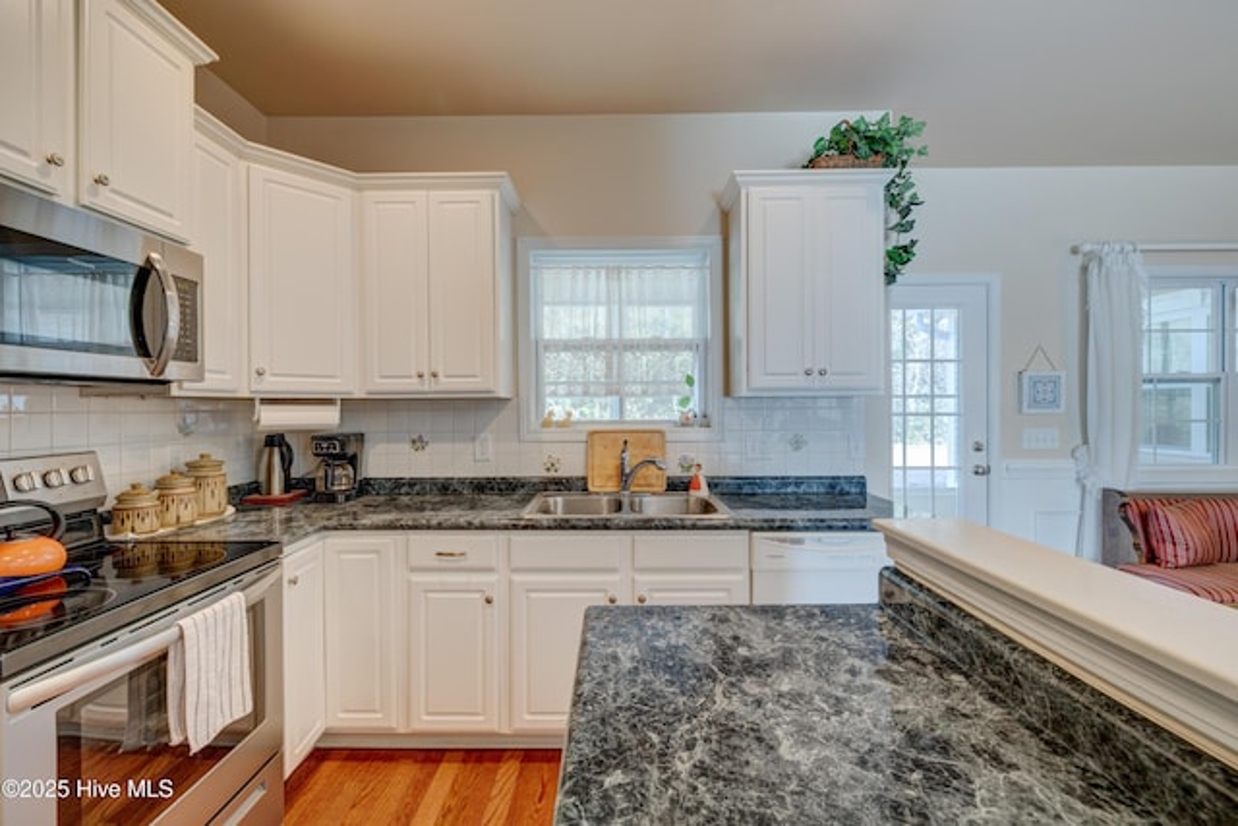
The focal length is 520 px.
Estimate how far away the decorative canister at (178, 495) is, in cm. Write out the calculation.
Edge pixels: (175, 470), (175, 528)
Actual size ≈ 20.5 cm
Apparent size = 528 − 470 = 58 px
Depth = focal length × actual size / apparent size = 520 × 20.5 / 58 = 183.8 cm
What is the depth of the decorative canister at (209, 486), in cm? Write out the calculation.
Edge pixels: (201, 453), (217, 517)
Actual size ≈ 25.8 cm
Apparent size = √((217 − 201)² + (517 − 453)²) = 66 px
Depth = focal length × actual size / apparent size = 520 × 25.8 / 66 = 203.3 cm
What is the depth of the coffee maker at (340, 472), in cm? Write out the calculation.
Edge pixels: (337, 433), (337, 502)
Actual size ≈ 33.3 cm
Apparent size = 502 − 433 = 69 px
Depth = focal length × actual size / apparent size = 520 × 33.3 / 69 = 251.0 cm
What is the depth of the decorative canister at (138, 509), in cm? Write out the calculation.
Edge pixels: (136, 483), (136, 536)
Actual size ≈ 17.2 cm
Apparent size = 536 − 483 = 53 px
Depth = focal length × actual size / apparent size = 520 × 17.2 / 53 = 168.8 cm
